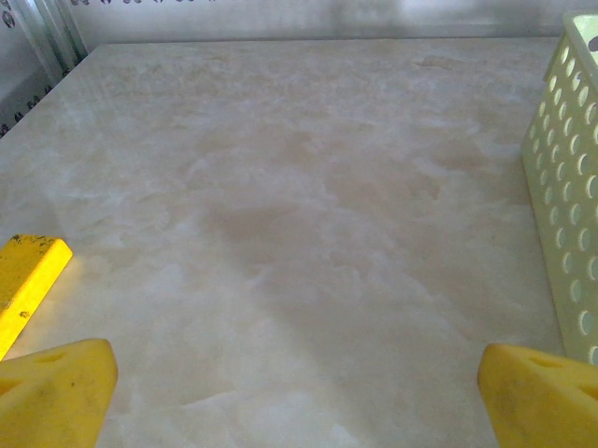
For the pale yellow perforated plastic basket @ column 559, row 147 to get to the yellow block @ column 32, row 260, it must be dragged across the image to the left.
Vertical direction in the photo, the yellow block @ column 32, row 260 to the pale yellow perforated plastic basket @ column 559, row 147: up.
